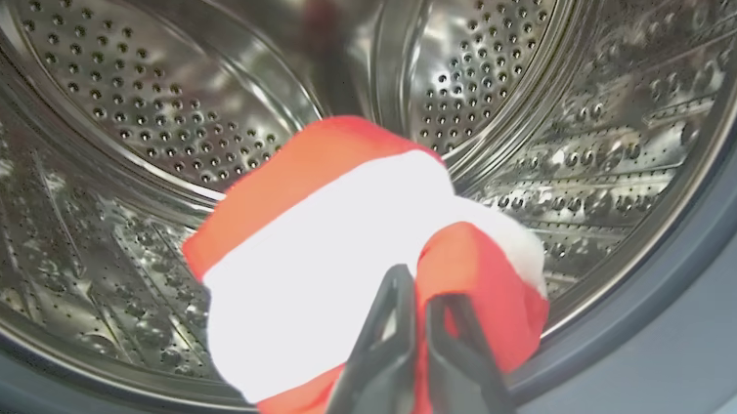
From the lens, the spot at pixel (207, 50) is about 44.4 cm away.
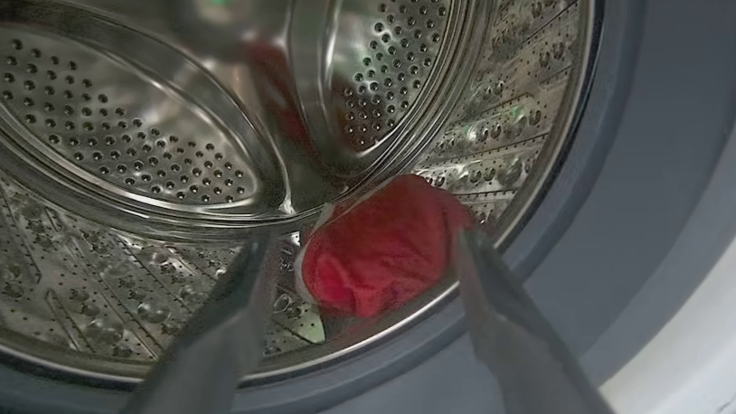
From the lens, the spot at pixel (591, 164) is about 19.1 cm away.
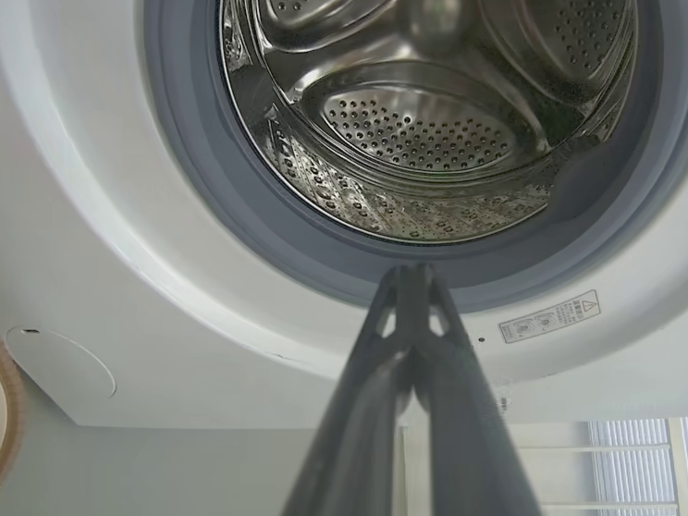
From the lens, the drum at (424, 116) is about 66.9 cm away.
